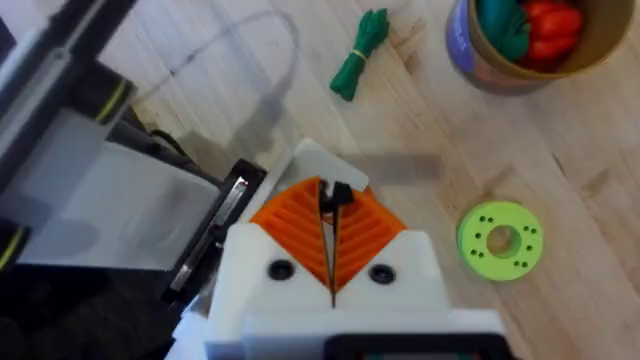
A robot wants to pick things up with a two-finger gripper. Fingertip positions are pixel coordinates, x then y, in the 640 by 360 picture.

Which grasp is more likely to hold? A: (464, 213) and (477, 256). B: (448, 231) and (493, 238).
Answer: B

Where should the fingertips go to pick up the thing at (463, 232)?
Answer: [[495, 238], [517, 195]]

